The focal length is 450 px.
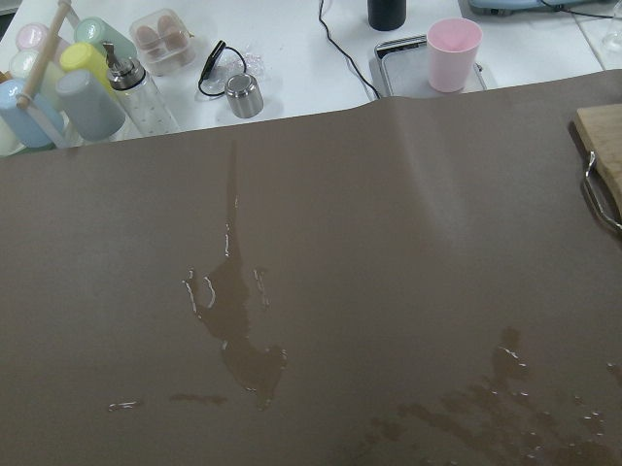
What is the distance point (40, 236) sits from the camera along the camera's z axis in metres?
0.58

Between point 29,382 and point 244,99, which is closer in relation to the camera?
point 29,382

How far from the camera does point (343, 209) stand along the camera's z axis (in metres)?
0.53

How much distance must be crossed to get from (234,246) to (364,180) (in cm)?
17.4

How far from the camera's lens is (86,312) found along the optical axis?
512 mm

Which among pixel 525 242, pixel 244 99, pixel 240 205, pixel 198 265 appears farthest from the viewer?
pixel 244 99

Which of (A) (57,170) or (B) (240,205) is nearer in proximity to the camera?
(B) (240,205)

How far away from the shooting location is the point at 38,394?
0.47 metres

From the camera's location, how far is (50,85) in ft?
2.21

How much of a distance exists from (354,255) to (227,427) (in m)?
0.21

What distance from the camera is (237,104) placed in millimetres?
758

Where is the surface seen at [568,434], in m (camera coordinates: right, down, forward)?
(0.217, 0.169, 0.381)

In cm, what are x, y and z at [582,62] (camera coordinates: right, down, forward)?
(44.0, -28.1, 73.0)

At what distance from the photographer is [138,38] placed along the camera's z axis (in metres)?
0.85

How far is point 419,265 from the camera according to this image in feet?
1.57

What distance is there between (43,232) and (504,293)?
557 mm

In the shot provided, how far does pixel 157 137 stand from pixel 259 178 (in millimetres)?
177

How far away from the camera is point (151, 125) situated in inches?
26.95

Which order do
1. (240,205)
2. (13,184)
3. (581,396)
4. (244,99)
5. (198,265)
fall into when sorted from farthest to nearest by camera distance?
(244,99), (13,184), (240,205), (198,265), (581,396)

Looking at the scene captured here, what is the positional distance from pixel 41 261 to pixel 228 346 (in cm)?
27.7

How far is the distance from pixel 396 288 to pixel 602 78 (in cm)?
39.1

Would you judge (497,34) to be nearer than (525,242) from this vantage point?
No

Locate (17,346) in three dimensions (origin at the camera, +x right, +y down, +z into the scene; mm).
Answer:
(-329, 124, 503)
